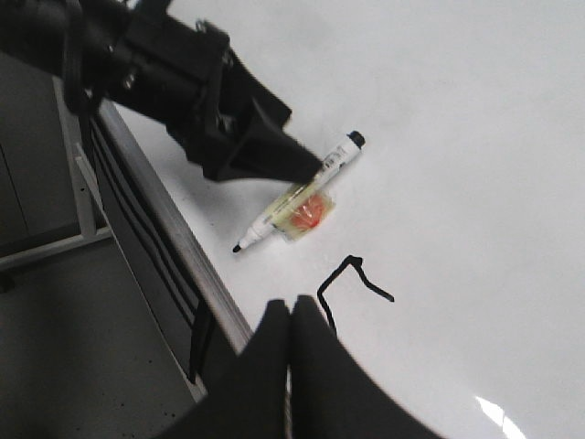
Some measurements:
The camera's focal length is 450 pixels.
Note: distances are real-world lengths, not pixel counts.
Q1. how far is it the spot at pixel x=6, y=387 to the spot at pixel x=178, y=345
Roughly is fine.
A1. That's roughly 29 inches.

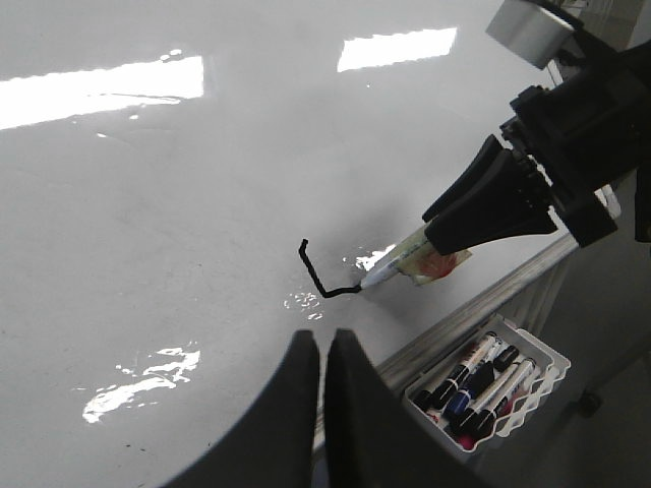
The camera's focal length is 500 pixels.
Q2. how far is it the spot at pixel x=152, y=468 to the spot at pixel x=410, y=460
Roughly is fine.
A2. That's roughly 9 inches.

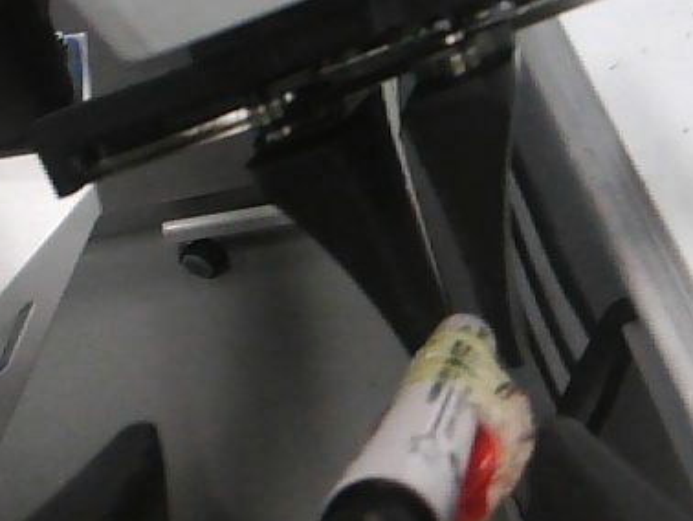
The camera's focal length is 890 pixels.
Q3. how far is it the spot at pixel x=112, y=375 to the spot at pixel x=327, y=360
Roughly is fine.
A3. That's roughly 12 inches.

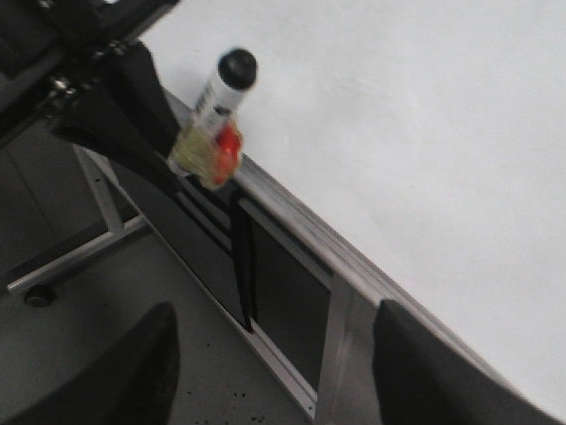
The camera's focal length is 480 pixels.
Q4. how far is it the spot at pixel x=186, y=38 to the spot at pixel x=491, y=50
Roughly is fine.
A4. That's roughly 9 inches.

